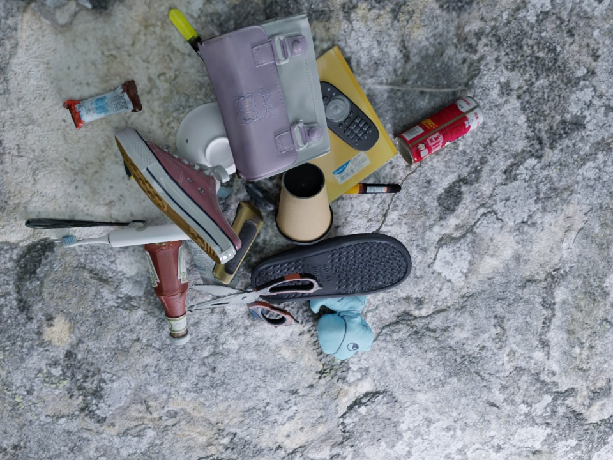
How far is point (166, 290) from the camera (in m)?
0.925
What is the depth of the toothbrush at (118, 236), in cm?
88.6
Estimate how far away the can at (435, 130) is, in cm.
94.0
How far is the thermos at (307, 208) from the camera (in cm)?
88.9
